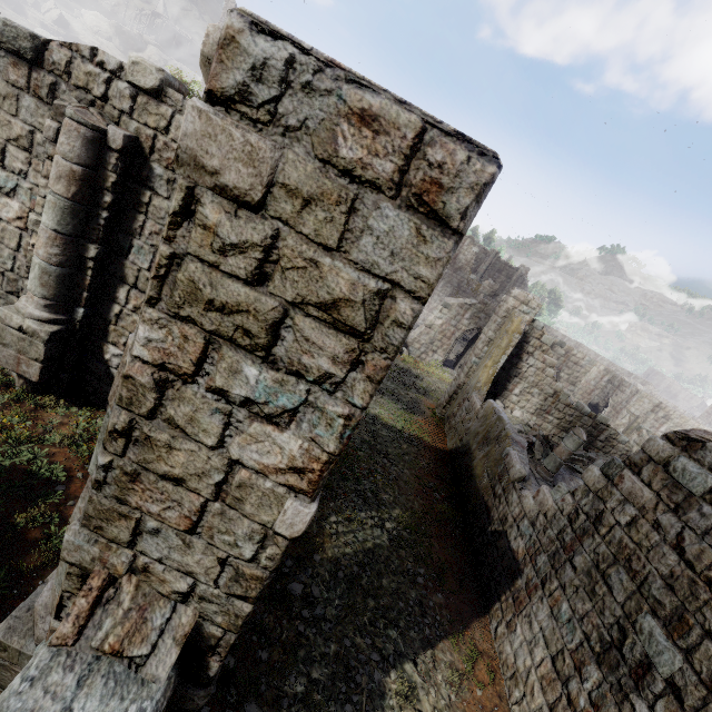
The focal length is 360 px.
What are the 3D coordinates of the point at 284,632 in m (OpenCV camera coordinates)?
(-1.17, 4.51, 5.80)

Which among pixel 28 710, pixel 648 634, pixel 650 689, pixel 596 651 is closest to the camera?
pixel 28 710

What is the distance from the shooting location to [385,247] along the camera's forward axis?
1.66 metres

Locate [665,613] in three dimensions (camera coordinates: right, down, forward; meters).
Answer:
(4.38, 3.64, 5.04)

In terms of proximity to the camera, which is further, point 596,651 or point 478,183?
point 596,651

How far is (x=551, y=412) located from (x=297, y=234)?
64.5 ft

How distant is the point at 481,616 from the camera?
26.5 feet

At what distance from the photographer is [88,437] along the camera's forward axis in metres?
7.25

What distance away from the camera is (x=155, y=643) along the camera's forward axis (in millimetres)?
2385

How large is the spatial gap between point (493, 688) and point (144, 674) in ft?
23.7

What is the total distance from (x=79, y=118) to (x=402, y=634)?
34.8ft

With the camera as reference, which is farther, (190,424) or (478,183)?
(190,424)

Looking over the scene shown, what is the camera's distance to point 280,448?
2031 mm

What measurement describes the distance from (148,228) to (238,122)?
20.9ft

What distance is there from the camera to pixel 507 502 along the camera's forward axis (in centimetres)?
955

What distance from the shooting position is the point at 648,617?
520 centimetres

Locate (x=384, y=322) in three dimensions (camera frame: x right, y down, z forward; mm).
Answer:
(140, -168, 1761)

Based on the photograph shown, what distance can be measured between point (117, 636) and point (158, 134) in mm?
7150

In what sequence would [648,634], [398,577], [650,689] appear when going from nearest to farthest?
[650,689]
[648,634]
[398,577]

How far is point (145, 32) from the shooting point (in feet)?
212

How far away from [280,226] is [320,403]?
91 centimetres

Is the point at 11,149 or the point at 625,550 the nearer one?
the point at 625,550

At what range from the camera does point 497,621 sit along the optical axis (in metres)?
7.82
